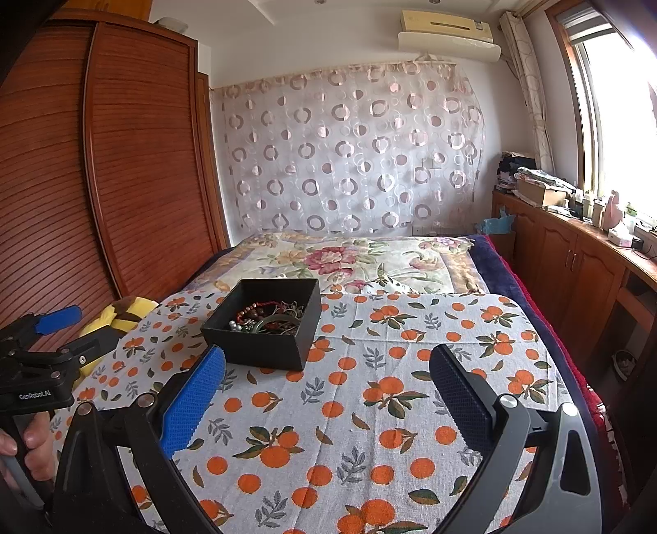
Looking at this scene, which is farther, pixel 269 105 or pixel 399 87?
pixel 269 105

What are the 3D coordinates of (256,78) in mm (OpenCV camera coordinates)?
(-633, -1778, 1687)

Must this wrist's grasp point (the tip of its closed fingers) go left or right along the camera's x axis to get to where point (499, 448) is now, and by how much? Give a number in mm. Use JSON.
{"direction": "right", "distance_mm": 41}

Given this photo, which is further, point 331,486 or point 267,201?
point 267,201

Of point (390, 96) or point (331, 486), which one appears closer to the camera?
point (331, 486)

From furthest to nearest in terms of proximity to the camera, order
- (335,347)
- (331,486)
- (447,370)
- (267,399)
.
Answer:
(335,347) → (267,399) → (331,486) → (447,370)

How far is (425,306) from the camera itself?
366 mm

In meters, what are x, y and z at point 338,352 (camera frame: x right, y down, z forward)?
(0.014, 0.094, 0.305)

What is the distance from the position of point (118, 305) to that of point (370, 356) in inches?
25.92

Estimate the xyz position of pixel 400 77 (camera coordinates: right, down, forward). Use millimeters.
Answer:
(590, -1607, 1510)

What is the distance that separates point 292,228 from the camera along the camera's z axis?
2290mm

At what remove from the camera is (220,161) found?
2.080 m

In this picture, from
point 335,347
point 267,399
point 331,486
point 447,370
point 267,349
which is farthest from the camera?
point 335,347

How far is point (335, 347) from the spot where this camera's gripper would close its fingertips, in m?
0.193

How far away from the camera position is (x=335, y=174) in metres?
2.003

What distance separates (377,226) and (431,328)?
75.63 inches

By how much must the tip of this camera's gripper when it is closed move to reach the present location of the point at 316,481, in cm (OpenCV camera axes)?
(-1.0, 13.4, 3.1)

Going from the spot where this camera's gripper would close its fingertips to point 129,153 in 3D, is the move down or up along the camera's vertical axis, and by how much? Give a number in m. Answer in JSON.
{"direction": "up", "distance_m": 0.547}

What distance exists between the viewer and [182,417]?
0.206 ft

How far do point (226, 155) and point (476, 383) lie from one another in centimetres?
250.8

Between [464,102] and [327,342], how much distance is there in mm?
2215

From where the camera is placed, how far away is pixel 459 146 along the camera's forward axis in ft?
5.463

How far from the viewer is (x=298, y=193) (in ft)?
6.986

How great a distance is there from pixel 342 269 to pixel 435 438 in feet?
3.216

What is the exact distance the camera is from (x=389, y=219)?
6.904 ft

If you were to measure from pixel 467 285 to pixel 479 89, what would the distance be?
1.828 metres

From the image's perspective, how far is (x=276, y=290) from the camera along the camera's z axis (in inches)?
14.91
